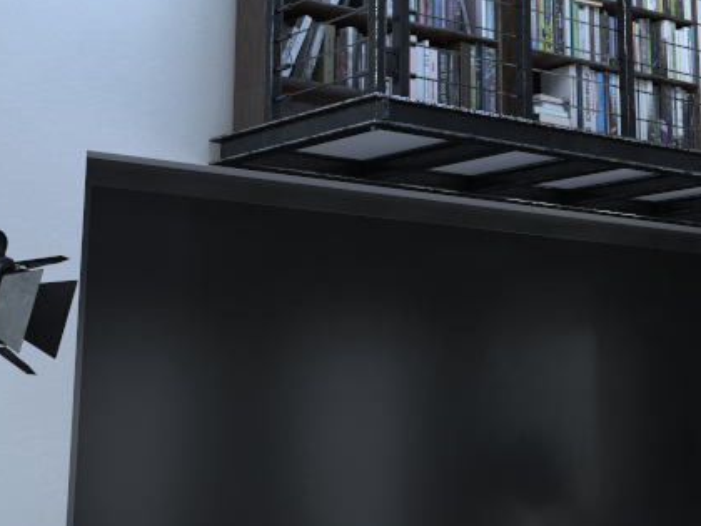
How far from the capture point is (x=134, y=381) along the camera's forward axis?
5095 millimetres

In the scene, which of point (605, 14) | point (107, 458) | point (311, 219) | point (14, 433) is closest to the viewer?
point (14, 433)

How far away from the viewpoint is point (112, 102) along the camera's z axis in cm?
499

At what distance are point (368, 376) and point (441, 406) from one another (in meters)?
0.38

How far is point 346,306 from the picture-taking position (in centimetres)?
565

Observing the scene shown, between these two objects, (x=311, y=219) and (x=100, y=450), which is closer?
(x=100, y=450)

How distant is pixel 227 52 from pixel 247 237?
674 millimetres

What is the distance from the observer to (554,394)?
20.5 ft

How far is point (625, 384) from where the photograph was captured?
6.52m

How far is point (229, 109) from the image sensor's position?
526cm

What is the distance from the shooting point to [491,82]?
5.66 meters

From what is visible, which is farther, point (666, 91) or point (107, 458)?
point (666, 91)

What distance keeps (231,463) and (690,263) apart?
2.62 m

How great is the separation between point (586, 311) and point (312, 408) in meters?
1.50

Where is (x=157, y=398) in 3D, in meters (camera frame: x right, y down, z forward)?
(-0.65, 0.45, 5.14)

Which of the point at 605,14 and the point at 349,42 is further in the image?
the point at 605,14

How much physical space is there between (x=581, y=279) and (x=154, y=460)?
2.18 meters

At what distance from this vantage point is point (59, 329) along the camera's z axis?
4.05 m

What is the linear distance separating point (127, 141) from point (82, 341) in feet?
2.21

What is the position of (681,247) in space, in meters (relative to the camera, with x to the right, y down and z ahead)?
(1.53, -0.07, 6.83)

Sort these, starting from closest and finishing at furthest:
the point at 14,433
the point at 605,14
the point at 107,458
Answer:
the point at 14,433, the point at 107,458, the point at 605,14

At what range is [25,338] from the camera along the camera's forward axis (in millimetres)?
4035

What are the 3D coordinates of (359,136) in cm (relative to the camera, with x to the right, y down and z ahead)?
(3, -43, 505)
